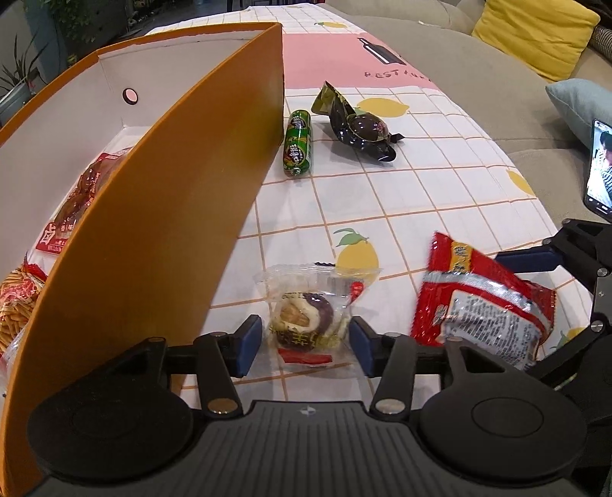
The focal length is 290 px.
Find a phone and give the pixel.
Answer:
(601, 168)

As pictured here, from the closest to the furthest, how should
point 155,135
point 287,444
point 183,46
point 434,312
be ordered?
1. point 287,444
2. point 155,135
3. point 434,312
4. point 183,46

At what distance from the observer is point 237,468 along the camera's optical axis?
0.135ft

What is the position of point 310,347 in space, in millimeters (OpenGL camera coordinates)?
(1, -44, -134)

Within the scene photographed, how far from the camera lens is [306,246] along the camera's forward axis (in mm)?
197

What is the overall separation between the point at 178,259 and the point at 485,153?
0.33 metres

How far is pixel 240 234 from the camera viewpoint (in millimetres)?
200

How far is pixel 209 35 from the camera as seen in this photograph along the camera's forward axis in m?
0.17

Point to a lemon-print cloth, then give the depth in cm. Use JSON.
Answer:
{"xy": [420, 199], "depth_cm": 22.5}

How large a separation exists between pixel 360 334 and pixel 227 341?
0.05 meters

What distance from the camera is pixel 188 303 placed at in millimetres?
136

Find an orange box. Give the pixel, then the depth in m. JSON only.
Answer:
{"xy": [152, 213], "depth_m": 0.092}

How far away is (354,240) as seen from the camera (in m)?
0.20

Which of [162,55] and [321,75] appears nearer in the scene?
[162,55]

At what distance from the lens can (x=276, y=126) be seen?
0.727ft

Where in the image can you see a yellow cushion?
(536,34)

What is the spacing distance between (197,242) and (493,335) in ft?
0.58

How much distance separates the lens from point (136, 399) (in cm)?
5.5

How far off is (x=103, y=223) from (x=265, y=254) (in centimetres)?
12.9

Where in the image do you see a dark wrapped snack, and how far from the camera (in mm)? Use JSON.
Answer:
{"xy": [359, 126], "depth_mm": 226}

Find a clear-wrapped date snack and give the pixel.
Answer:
(306, 313)

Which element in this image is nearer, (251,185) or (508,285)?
(508,285)

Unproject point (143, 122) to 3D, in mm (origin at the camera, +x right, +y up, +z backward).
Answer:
(-190, 155, -264)
